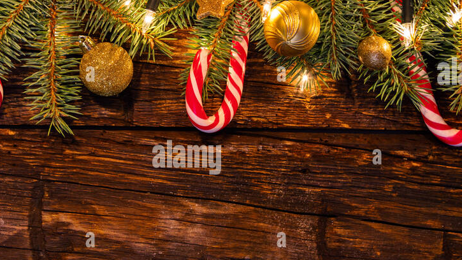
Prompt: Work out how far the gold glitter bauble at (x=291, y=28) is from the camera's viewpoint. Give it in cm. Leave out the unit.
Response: 36.1

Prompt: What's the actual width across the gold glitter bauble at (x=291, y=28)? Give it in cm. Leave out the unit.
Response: 3.2

